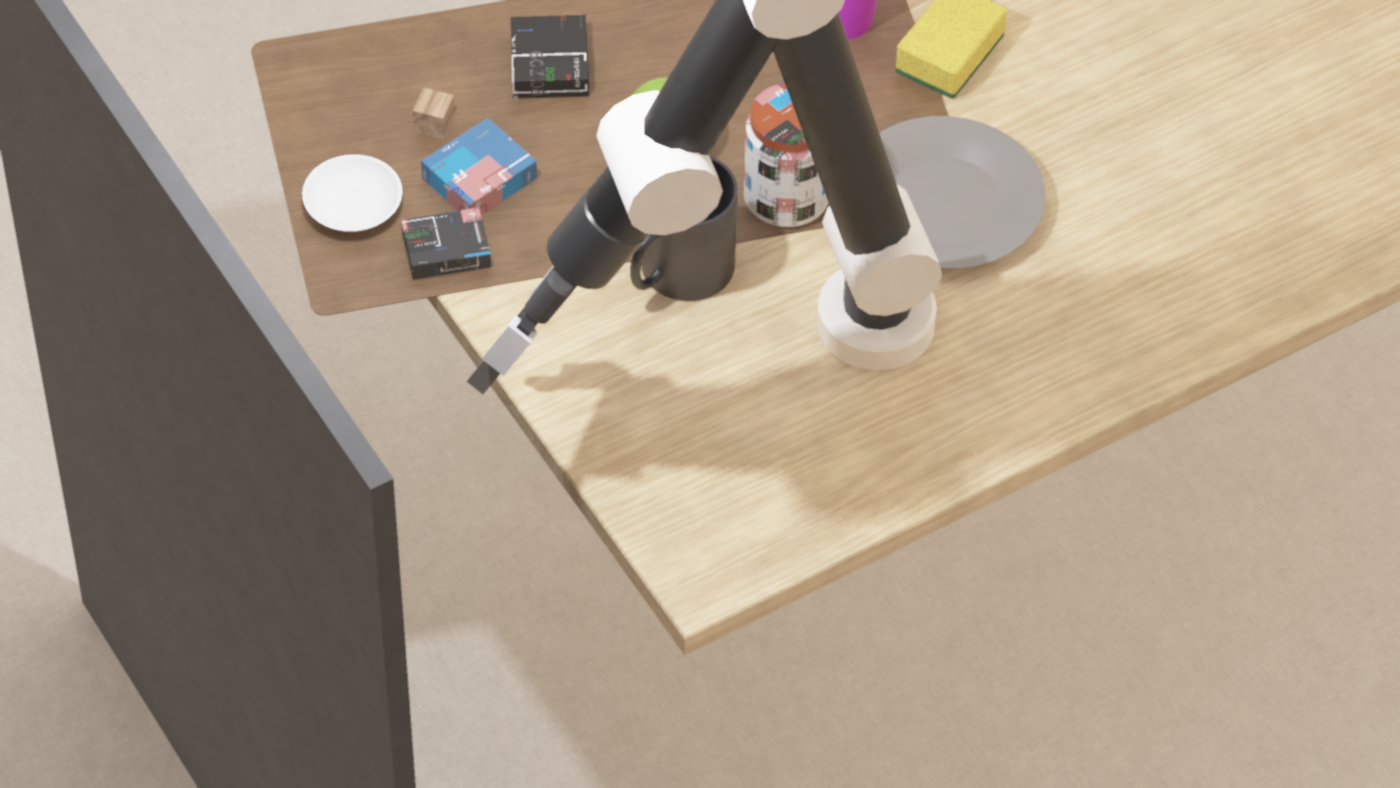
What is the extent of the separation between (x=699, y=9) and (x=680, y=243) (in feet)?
1.234

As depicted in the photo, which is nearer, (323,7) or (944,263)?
(944,263)

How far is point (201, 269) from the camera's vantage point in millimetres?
3346

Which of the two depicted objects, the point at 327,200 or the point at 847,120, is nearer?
the point at 847,120

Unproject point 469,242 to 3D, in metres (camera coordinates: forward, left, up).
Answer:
(3.852, 0.215, 0.141)

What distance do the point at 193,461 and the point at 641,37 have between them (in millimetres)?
679

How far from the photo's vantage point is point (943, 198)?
3.917 m

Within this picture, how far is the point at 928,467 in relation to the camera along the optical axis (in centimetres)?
373.1

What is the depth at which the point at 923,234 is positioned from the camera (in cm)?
371.9

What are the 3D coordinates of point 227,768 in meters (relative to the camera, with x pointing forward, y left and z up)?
(4.104, 0.468, -0.371)

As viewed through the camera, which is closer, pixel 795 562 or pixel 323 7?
pixel 795 562

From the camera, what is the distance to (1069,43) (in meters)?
4.047

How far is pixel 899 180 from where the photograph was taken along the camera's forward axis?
12.892 ft

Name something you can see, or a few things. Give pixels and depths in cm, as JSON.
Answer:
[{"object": "plate", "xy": [966, 186], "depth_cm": 392.6}]

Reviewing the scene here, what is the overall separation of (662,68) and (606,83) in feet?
0.189

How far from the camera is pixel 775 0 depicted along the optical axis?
335.7 cm

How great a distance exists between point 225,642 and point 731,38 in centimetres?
84.3

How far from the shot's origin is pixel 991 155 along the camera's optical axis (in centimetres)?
394.2
